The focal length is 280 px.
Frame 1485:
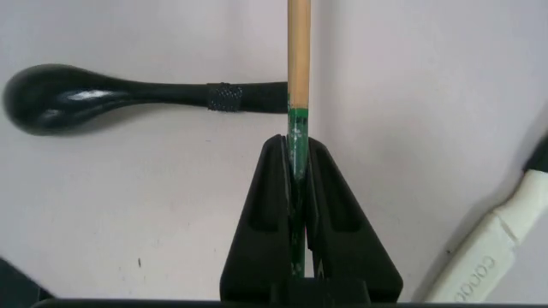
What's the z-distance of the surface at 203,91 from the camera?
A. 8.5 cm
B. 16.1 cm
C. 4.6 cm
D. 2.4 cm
B

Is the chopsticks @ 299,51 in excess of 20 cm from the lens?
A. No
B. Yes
A

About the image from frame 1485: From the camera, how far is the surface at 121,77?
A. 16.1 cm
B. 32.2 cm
A

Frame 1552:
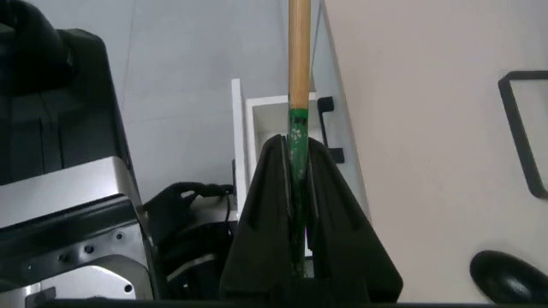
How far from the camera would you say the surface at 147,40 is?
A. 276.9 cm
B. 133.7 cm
B

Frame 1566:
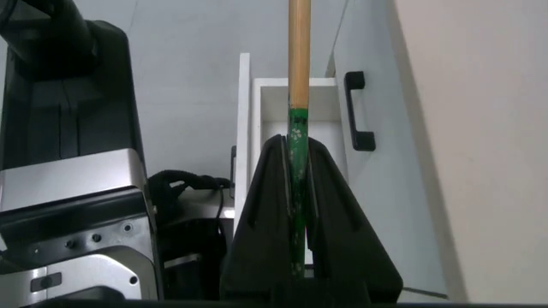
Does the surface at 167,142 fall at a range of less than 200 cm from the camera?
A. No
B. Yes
B

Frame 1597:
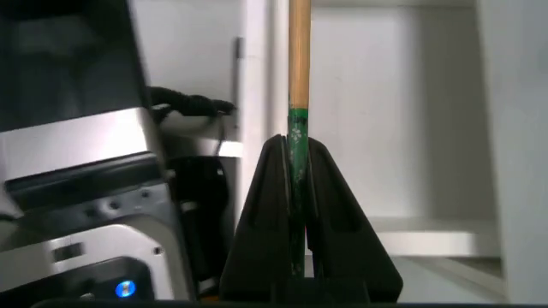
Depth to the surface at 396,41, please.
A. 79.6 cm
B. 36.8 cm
B

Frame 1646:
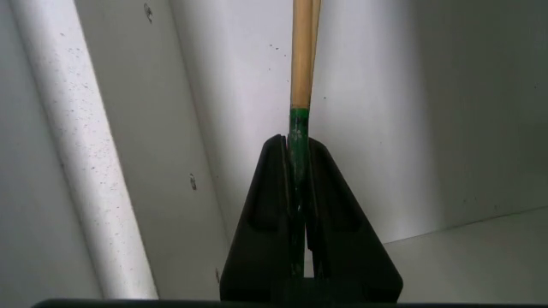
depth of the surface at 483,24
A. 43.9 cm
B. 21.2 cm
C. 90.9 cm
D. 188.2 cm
B

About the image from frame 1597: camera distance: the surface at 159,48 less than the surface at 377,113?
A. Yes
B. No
B

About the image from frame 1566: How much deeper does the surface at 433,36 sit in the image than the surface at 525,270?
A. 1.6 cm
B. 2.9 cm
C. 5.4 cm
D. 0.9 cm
C

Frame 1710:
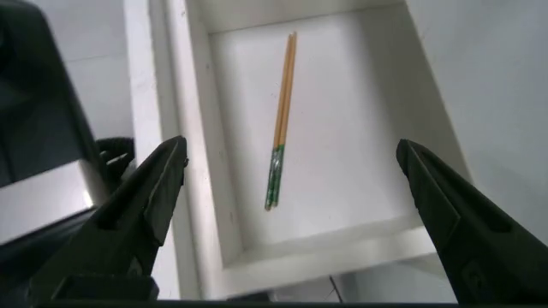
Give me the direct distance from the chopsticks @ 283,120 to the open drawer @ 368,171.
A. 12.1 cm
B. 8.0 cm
A

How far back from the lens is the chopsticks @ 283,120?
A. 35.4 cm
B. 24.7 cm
A

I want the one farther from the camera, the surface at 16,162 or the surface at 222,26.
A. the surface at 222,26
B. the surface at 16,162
A

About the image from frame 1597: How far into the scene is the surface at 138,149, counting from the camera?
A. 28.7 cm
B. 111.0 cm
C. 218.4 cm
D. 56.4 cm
A

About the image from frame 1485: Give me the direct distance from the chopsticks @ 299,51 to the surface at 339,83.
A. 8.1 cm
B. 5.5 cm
A

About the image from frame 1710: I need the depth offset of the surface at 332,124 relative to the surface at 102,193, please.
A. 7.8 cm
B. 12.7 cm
A

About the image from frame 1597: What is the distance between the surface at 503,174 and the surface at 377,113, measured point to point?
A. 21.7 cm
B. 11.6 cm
A

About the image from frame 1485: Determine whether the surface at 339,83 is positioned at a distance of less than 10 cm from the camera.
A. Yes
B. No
B

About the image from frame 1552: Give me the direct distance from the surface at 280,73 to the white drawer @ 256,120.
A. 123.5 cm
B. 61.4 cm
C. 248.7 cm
B

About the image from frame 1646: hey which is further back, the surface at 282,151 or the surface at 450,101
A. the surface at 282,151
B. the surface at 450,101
B

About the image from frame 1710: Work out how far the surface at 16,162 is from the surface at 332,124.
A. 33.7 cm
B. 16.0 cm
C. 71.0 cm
A

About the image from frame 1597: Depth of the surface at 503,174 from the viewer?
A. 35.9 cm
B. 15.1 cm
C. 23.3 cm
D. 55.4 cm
B

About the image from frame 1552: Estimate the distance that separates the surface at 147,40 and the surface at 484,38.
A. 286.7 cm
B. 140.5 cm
B

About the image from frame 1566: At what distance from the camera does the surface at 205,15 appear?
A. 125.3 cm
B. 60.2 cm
A

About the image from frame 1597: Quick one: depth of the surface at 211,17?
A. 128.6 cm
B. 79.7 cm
B

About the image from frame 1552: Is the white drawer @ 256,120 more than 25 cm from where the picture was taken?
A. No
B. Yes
B

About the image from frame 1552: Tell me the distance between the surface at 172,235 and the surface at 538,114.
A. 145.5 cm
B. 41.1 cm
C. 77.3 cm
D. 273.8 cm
C

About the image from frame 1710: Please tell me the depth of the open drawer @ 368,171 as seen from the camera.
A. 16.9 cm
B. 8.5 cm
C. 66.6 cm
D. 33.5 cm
D

